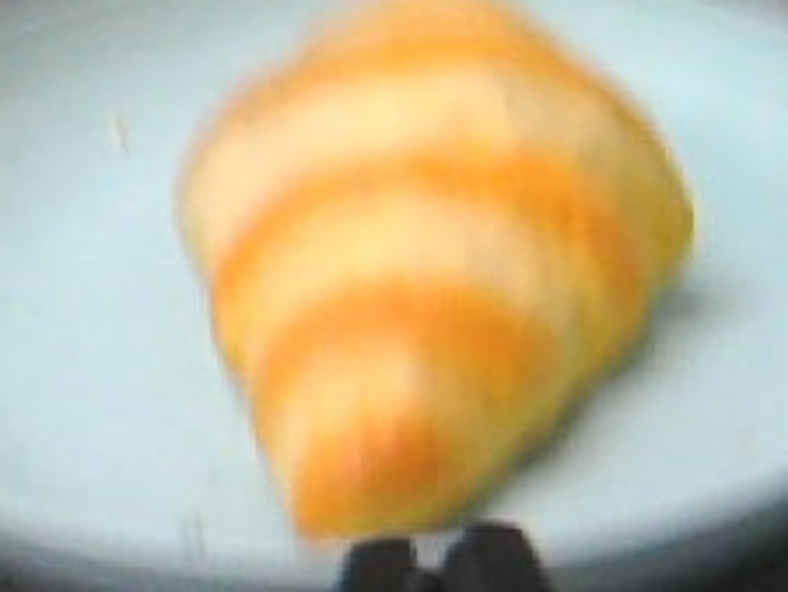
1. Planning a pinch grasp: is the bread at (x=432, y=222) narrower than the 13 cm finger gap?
Yep.
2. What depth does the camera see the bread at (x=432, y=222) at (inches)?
10.0 in.
